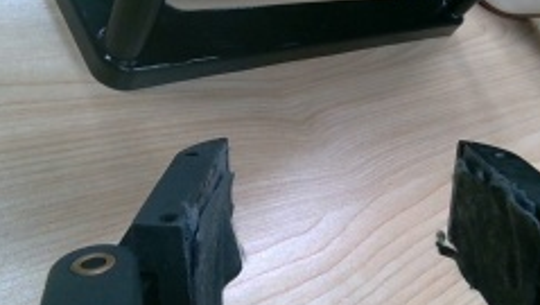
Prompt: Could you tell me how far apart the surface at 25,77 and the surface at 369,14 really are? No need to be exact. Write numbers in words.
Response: eight inches

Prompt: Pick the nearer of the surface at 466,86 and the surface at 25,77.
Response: the surface at 25,77

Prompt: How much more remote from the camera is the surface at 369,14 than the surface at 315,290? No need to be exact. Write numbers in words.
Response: four inches

